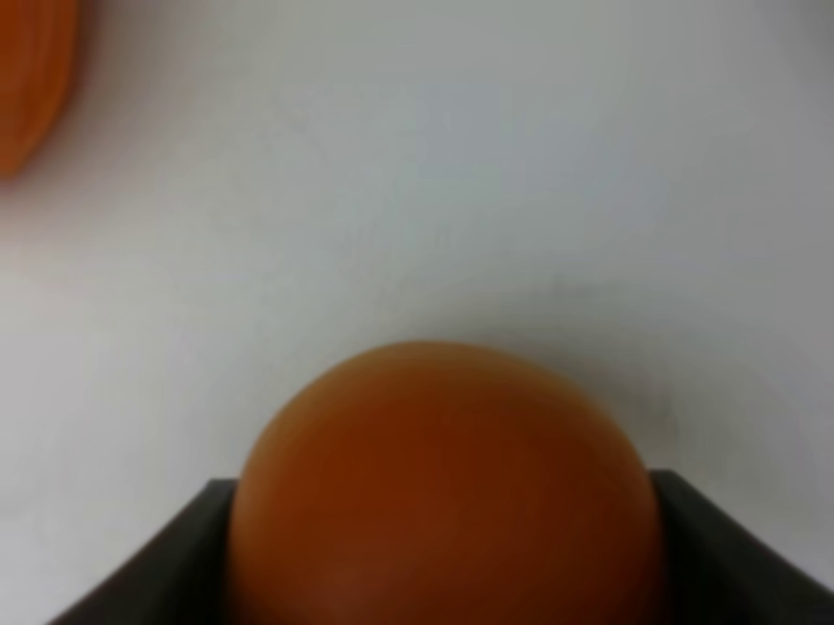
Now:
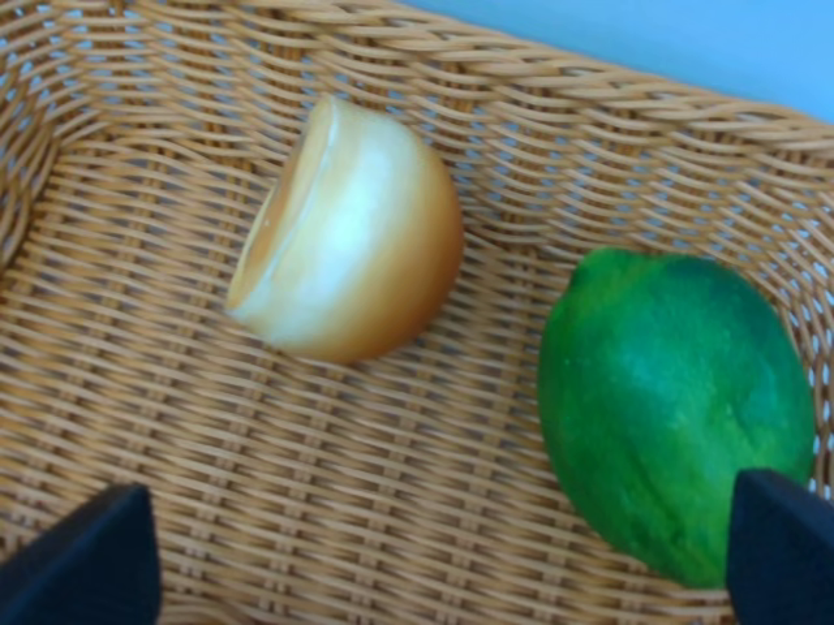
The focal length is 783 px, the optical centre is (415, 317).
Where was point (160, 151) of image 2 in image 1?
out of view
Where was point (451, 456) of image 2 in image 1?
out of view
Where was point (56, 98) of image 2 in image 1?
out of view
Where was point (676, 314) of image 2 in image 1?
out of view
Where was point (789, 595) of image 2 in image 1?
on the gripper
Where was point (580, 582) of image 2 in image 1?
out of view
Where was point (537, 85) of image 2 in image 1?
out of view
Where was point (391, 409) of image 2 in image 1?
out of view
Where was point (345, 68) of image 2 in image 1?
out of view
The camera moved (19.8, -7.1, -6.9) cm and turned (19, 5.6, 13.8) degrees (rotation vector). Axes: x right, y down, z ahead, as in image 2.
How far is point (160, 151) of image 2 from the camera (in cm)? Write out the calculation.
Match in image 1: out of view, so can't triangulate
Depth ≈ 25.3 cm
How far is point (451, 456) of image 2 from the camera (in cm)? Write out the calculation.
Match in image 1: out of view, so can't triangulate
Depth ≈ 23.1 cm
